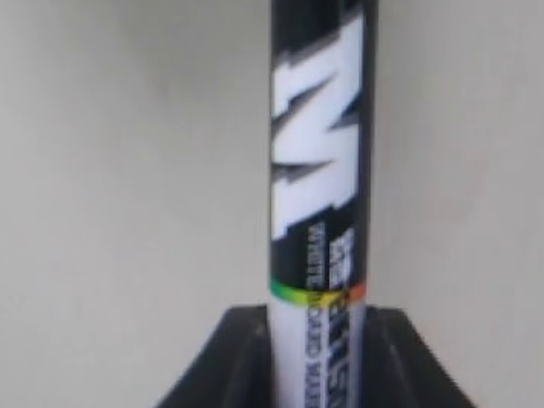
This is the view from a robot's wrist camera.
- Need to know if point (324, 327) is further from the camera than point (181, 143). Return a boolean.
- false
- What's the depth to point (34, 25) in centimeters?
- 16.4 cm
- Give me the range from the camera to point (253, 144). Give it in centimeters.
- 15.7 cm
